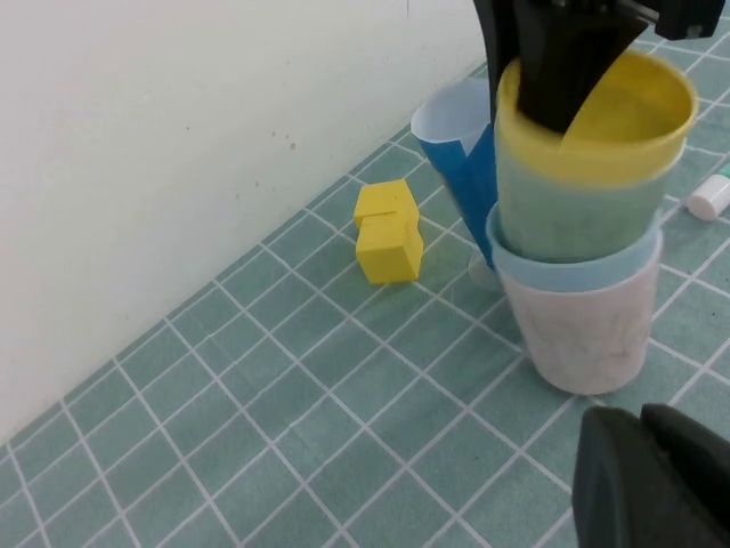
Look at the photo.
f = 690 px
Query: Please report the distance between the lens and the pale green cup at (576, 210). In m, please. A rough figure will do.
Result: 0.27
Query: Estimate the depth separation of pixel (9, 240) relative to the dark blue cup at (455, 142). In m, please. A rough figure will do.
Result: 0.10
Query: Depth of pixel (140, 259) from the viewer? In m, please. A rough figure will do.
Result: 0.54
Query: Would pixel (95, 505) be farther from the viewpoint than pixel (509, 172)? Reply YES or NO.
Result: YES.
